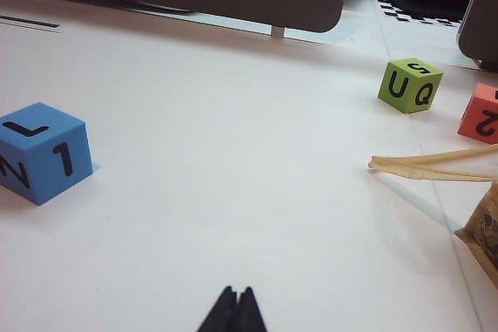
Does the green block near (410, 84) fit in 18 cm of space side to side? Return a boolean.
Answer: True
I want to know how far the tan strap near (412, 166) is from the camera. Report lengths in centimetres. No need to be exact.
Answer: 39 cm
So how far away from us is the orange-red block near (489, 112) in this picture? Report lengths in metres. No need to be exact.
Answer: 0.46 m
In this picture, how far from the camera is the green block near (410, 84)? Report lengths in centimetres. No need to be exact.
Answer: 49 cm
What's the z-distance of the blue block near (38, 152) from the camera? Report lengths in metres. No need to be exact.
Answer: 0.28 m
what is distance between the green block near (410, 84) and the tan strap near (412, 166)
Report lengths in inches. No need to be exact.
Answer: 6 in
